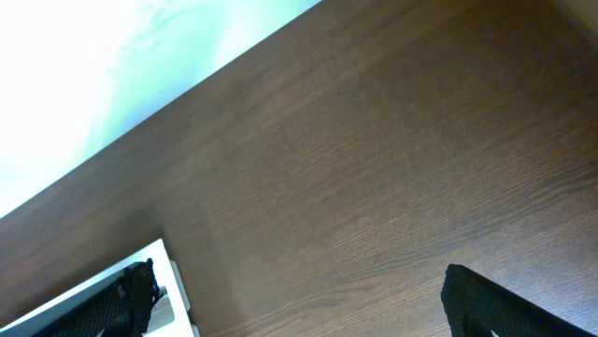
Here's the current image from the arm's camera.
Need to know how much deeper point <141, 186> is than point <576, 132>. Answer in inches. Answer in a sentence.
The difference in camera distance, point <141, 186> minus point <576, 132>, is 7.1 inches.
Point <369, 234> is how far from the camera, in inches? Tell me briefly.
The camera sees point <369, 234> at a depth of 15.9 inches.
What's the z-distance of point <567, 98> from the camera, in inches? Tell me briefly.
The picture puts point <567, 98> at a depth of 14.4 inches.
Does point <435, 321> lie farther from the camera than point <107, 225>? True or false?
False
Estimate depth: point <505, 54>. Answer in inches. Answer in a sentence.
Seen from the camera, point <505, 54> lies at a depth of 15.6 inches.
